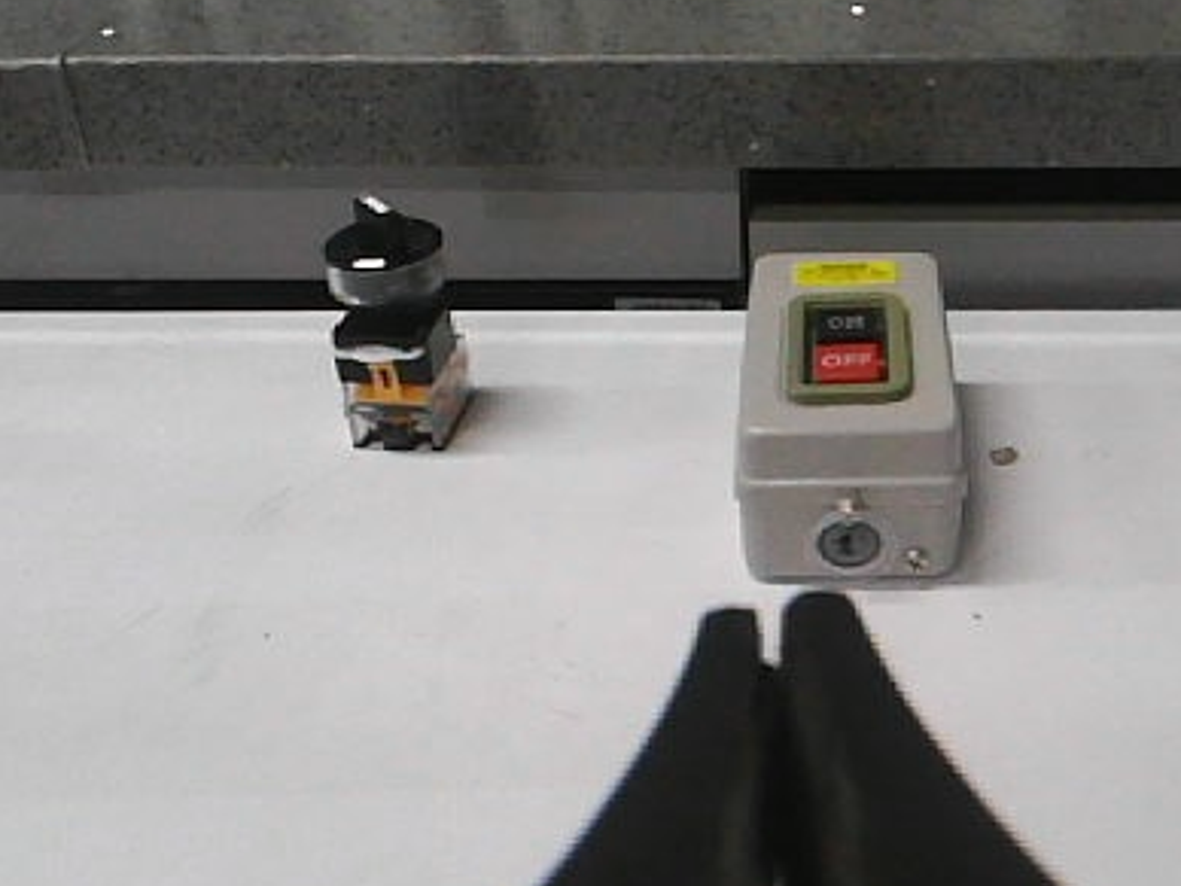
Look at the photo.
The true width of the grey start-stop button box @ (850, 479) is 54 mm.
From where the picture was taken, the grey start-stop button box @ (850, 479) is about 376 mm away.
